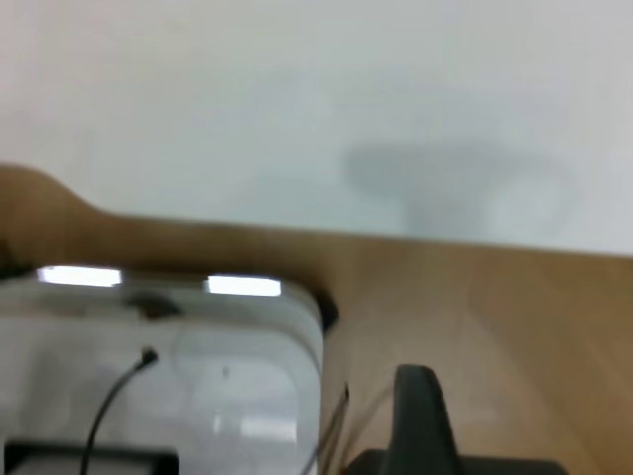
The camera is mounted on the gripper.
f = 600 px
Is the separation between point (253,337) and the camera under 20 centimeters? No
Is the separation between point (450,168) and the camera under 90 centimeters? Yes
Is the separation between the wooden floor at pixel (514,308) and the camera under 18 centimeters? No
Is the separation between point (252,309) and the camera under 20 centimeters? No
Is the separation between point (571,69) and the camera under 50 centimeters? Yes
Is the separation between point (224,311) and the camera under 60 centimeters? Yes
